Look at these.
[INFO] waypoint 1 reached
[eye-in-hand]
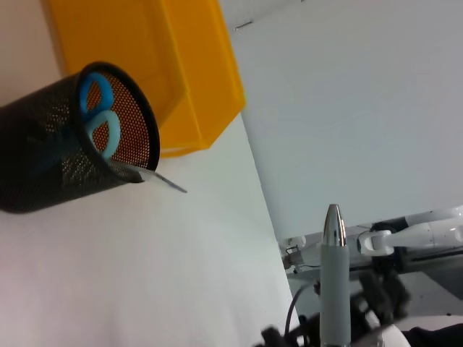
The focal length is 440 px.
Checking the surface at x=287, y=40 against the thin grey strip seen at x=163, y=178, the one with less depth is the thin grey strip seen at x=163, y=178.
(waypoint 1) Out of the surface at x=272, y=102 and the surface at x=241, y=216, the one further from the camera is the surface at x=272, y=102.
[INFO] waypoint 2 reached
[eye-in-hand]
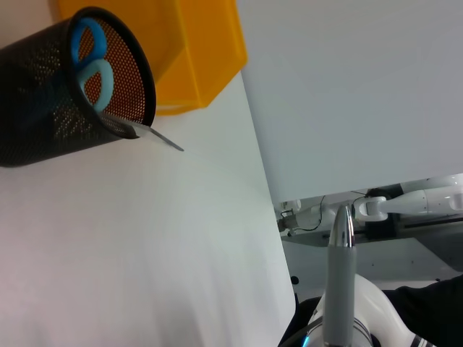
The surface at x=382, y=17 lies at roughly 69 centimeters from the camera.
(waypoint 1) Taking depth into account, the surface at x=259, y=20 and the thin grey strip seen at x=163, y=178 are 42 centimeters apart.
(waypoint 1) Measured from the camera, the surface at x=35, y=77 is 37 centimeters away.
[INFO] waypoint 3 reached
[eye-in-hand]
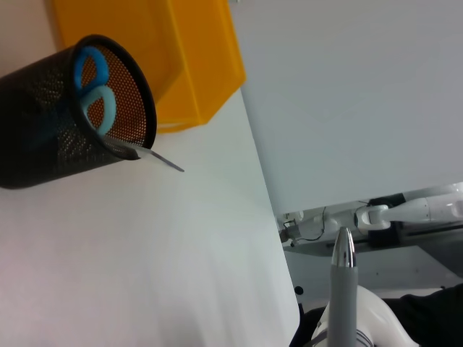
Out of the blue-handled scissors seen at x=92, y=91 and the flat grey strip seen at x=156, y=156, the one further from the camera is the flat grey strip.
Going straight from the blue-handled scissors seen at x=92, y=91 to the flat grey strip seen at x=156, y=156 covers 22 centimeters.
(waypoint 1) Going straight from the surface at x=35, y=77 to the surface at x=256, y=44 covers 49 centimeters.
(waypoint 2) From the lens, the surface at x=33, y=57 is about 26 centimeters away.
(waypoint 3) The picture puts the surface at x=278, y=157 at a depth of 81 centimeters.
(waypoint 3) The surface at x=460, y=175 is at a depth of 70 centimeters.
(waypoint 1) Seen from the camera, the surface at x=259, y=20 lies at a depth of 78 centimeters.
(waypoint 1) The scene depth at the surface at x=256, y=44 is 79 centimeters.
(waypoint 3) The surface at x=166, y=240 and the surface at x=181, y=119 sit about 13 centimeters from each other.
